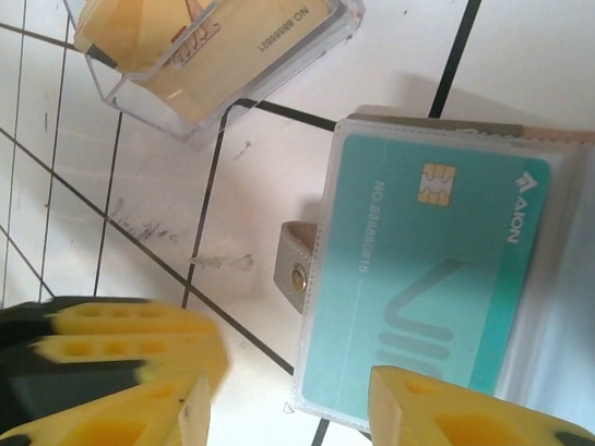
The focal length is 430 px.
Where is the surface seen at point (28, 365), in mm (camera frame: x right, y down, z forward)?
(-82, 43, 126)

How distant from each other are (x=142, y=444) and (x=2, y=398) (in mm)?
91

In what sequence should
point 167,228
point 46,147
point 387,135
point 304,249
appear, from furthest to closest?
1. point 46,147
2. point 167,228
3. point 304,249
4. point 387,135

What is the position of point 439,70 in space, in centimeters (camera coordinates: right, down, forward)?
(4.4, -4.7, 13.6)

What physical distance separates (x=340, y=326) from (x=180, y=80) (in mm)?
120

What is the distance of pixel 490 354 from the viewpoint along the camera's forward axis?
0.119 metres

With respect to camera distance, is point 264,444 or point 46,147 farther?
point 46,147

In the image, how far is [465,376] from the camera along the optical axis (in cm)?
12.4

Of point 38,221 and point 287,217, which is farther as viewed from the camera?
point 38,221

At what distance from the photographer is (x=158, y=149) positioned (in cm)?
23.9

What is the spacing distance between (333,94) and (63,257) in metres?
0.274

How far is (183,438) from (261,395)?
0.126m

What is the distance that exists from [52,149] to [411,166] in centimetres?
31.9

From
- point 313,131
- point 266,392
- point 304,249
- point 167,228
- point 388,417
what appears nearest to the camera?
point 388,417

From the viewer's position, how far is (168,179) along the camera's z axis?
0.234 m

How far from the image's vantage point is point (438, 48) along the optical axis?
13.6cm

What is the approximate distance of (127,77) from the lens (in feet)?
0.599

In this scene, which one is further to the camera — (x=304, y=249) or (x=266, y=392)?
(x=266, y=392)

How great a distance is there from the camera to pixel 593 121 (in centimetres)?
11.1

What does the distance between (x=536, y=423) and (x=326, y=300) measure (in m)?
0.074

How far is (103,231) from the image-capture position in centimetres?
28.8

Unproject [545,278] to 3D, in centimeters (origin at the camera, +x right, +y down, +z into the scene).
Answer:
(6.3, 1.4, 11.2)

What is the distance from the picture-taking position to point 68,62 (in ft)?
1.032
